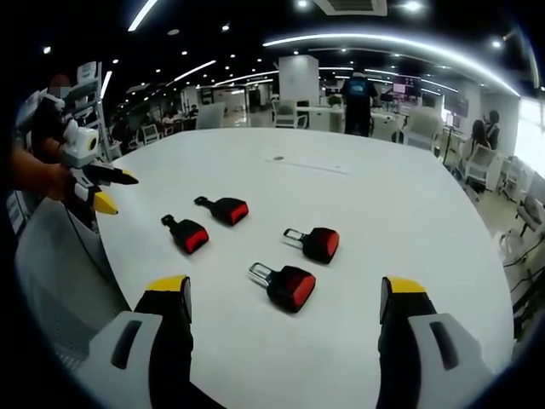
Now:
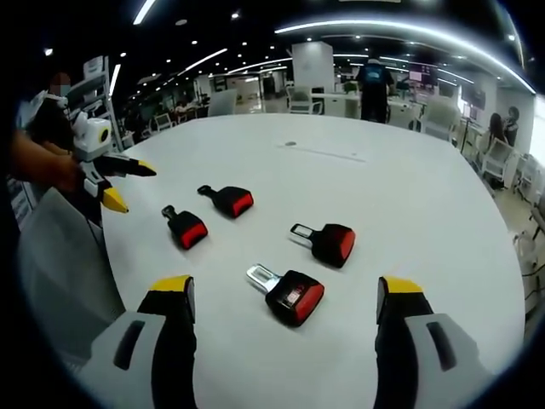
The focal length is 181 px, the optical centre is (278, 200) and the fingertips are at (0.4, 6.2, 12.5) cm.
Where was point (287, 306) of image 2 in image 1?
[286, 294]
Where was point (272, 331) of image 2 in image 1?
[272, 319]
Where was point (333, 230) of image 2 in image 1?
[320, 233]
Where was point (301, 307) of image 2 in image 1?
[298, 295]
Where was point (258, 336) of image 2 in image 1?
[261, 323]
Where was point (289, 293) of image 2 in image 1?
[286, 284]
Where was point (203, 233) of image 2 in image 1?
[205, 239]
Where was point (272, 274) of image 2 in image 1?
[270, 271]
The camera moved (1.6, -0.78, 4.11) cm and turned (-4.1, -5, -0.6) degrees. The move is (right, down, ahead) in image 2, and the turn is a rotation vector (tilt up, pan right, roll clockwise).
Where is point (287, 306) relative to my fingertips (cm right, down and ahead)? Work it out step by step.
In image 1: (286, 294)
Lens distortion: too large to triangulate
Depth ~ 15.2 cm
Right of the camera ~ 0.9 cm
Down from the camera ~ 10.2 cm
From the fingertips = (right, down, depth) - fingertips = (0.9, 10.2, 15.2) - (0.4, 6.2, 12.5) = (0.5, 4.0, 2.7) cm
Between the fingers? no
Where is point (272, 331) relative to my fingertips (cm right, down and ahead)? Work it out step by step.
In image 1: (272, 319)
Lens distortion: too large to triangulate
Depth ~ 15.1 cm
Right of the camera ~ -0.6 cm
Down from the camera ~ 13.6 cm
From the fingertips = (right, down, depth) - fingertips = (-0.6, 13.6, 15.1) - (0.4, 6.2, 12.5) = (-1.0, 7.4, 2.6) cm
Between the fingers? no
